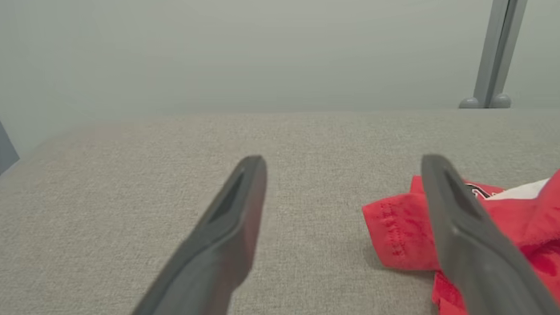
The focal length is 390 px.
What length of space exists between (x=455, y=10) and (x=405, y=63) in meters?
0.128

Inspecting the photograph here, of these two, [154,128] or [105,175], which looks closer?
[105,175]

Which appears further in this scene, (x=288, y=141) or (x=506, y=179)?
(x=288, y=141)

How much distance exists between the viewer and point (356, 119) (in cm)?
45.2

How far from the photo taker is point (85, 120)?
84.1cm

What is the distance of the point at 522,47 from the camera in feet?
2.222

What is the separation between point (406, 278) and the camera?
0.834 ft

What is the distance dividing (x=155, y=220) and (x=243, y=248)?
26.5 cm

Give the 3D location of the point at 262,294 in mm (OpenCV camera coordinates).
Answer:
(-10, 88, 262)

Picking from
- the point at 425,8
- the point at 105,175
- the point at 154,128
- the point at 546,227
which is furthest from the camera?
the point at 425,8

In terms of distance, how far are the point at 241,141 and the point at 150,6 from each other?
0.402 m

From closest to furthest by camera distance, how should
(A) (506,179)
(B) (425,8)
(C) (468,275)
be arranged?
(C) (468,275) < (A) (506,179) < (B) (425,8)

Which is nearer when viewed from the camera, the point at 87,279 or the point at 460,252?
the point at 460,252

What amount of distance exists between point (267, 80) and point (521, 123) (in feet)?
1.548

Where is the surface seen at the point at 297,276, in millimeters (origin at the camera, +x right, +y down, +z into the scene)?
(13, 79, 269)

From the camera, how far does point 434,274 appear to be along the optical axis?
25.2 centimetres

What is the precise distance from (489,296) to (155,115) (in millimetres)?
813

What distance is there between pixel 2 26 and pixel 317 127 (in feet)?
2.066

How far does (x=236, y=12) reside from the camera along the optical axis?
2.260 feet

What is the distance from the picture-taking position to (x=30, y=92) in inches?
32.16

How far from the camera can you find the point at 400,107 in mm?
764

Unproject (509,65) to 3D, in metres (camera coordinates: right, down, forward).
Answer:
(0.449, -0.182, 0.702)

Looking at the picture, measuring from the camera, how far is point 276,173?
367 millimetres
